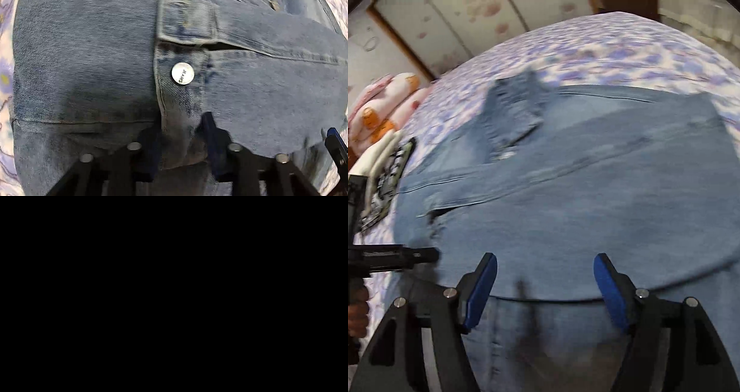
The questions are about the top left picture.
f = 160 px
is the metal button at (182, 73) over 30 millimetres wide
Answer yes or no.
no
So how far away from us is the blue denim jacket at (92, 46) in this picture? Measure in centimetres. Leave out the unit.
8.8
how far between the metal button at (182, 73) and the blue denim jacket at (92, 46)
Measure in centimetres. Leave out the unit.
6.0
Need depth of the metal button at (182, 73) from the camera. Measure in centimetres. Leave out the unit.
9.9
